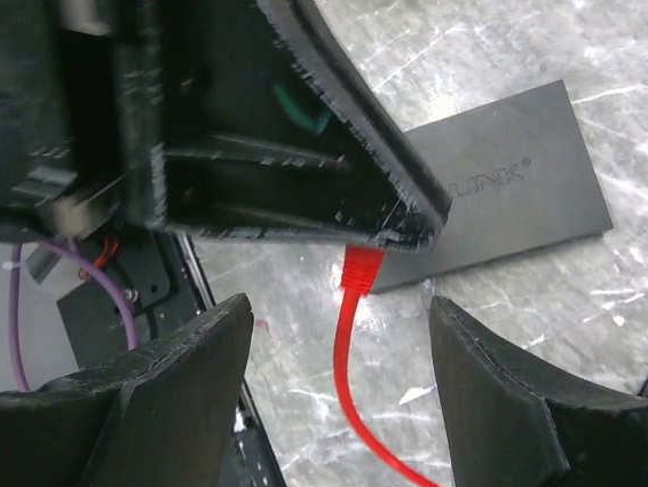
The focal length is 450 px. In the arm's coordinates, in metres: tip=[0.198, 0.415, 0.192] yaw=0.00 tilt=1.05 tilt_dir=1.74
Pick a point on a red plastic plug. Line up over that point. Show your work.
Red plastic plug: at (360, 268)
Spot straight below the gripper: (417, 314)
Offset right in the picture ≈ 0.006 m, after correcting for the viewing angle (in raw pixels, the point is left of the landing spot)
Offset up in the picture ≈ 0.012 m
Picture right, in the arm's axes = (cos(yaw), sin(yaw)) = (cos(0.00), sin(0.00)) = (1.000, 0.000)
Picture up, in the arm's axes = (-sin(yaw), cos(yaw)) = (0.000, 1.000)
Move = offset right * picture right + offset up * picture up = 0.006 * (1.000, 0.000) + 0.012 * (0.000, 1.000) = (0.006, 0.012) m
Goal = tip + move = (0.198, 0.415) + (0.006, 0.012) = (0.204, 0.427) m
Length of the move = sqrt(0.006^2 + 0.012^2) = 0.013 m
Lined up to begin with (within 0.02 m)? 0.013 < 0.02, so yes
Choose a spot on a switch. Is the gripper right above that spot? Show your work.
Switch: at (518, 173)
Spot straight below the gripper: (417, 314)
Offset right in the picture ≈ 0.068 m
Offset up in the picture ≈ 0.087 m
Picture right, in the arm's axes = (cos(yaw), sin(yaw)) = (cos(0.00), sin(0.00)) = (1.000, 0.000)
Picture up, in the arm's axes = (-sin(yaw), cos(yaw)) = (0.000, 1.000)
Move = offset right * picture right + offset up * picture up = 0.068 * (1.000, 0.000) + 0.087 * (0.000, 1.000) = (0.068, 0.087) m
Goal = tip + move = (0.198, 0.415) + (0.068, 0.087) = (0.266, 0.502) m
Length of the move = sqrt(0.068^2 + 0.087^2) = 0.110 m
Lined up (within 0.02 m)? 0.110 >= 0.02, so no
